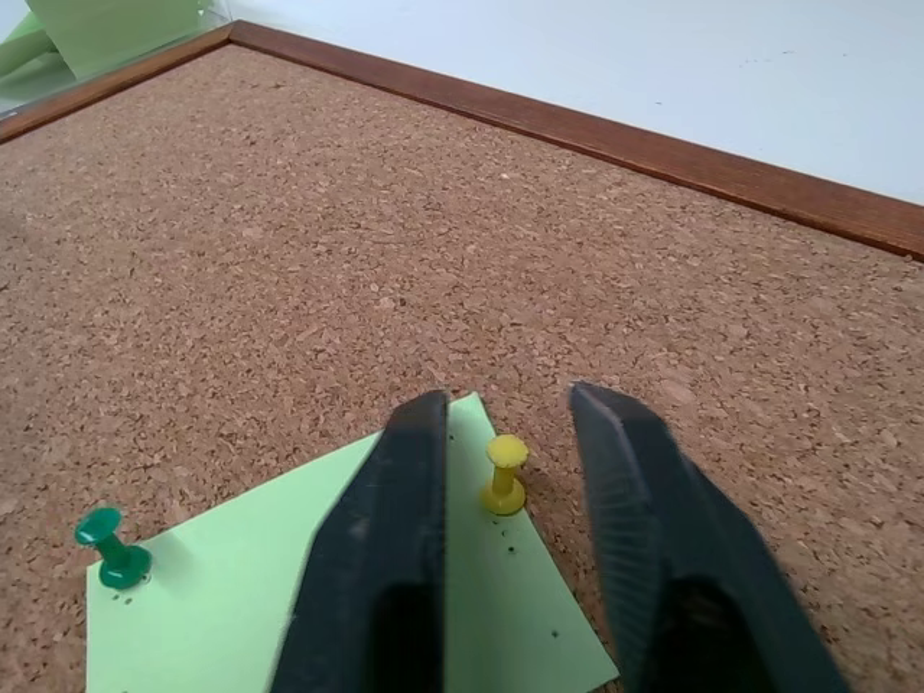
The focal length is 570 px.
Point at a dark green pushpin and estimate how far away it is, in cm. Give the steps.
Position in the image: (126, 563)
Endpoints: (87, 514), (137, 583)
Span in pixels = √((137 - 87)² + (583 - 514)²) = 85 px
True span ≈ 1.4 cm
Distance = focal length × true span / span in pixels = 570 × 1.4 / 85 = 9.4 cm
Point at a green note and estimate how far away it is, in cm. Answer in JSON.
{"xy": [197, 628], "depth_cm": 8.9}
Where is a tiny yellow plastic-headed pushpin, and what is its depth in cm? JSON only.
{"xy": [501, 494], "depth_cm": 9.6}
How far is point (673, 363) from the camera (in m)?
0.114
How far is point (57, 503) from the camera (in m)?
0.109
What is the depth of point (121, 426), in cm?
11.9
